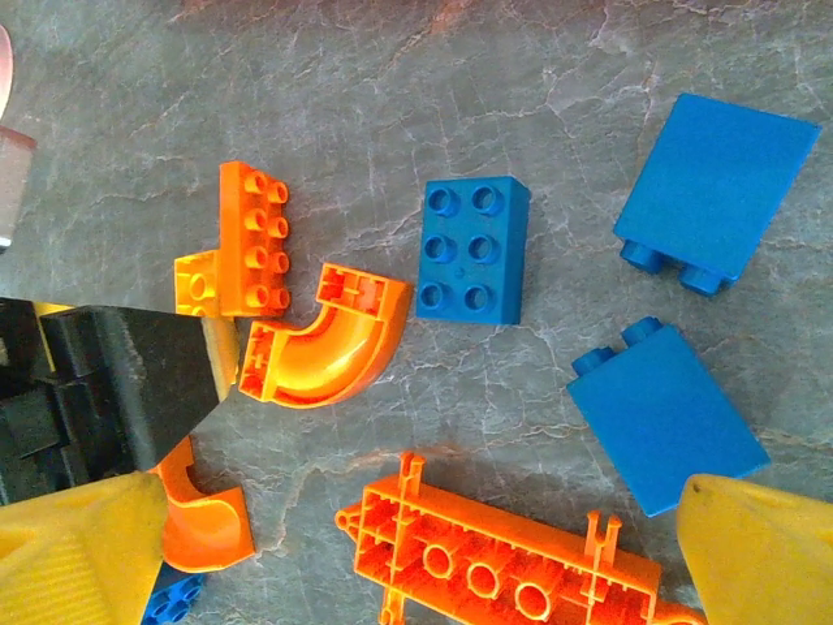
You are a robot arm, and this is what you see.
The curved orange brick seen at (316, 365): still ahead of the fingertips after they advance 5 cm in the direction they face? yes
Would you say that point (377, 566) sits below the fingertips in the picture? yes
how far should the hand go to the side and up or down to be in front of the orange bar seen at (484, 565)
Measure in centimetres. 1.9 to the right, 6.8 down
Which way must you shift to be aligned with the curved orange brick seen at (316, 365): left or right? left
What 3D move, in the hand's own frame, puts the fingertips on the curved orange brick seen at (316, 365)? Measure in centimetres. 4.3 to the left, 3.8 down, 10.7 forward
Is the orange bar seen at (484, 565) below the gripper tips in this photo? yes
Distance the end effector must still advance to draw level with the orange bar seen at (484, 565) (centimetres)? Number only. 3.8
